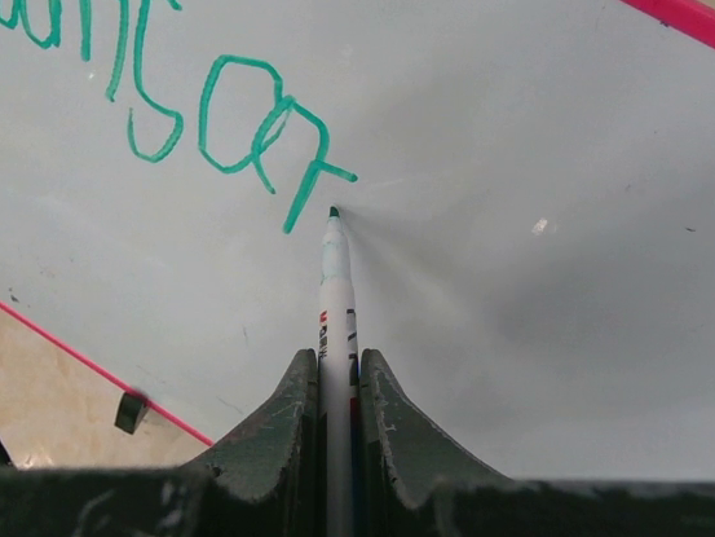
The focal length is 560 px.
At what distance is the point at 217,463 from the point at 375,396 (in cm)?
3.7

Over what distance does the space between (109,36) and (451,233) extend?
0.132 metres

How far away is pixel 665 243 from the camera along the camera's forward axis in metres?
0.149

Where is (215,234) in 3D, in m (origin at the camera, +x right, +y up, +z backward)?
(-0.057, 0.013, -0.225)

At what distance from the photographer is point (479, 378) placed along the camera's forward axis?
0.676ft

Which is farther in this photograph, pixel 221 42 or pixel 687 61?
pixel 221 42

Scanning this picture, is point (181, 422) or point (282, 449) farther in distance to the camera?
point (181, 422)

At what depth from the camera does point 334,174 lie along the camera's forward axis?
0.599 feet

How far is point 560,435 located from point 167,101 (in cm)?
18.7

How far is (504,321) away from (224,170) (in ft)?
0.366

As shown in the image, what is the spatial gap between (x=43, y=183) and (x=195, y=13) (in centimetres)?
13.2

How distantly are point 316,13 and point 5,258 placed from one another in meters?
0.251

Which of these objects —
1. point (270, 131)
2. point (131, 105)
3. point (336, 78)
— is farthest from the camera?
point (131, 105)

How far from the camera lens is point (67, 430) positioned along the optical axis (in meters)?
0.370

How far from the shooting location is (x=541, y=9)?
5.13 inches

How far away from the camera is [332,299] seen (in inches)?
6.01

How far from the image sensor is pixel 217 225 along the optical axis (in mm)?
221

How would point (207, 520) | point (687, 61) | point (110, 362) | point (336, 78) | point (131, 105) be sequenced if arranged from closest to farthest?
point (207, 520) → point (687, 61) → point (336, 78) → point (131, 105) → point (110, 362)

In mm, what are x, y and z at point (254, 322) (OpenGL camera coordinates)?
(-46, -24, -246)

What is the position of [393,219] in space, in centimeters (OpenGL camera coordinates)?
(1.2, 1.6, -18.4)

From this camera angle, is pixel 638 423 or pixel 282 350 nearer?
pixel 638 423

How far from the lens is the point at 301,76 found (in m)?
0.167

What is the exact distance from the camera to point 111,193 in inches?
9.39
